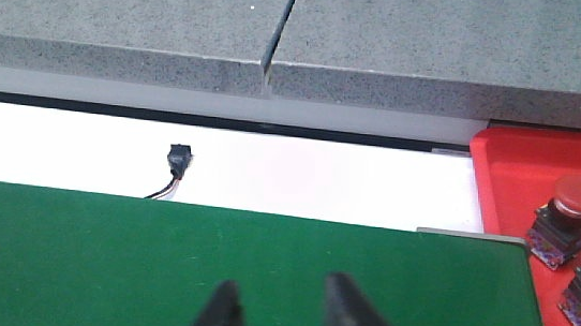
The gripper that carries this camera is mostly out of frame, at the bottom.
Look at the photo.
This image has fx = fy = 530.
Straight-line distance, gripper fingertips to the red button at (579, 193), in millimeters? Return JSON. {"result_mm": 358}
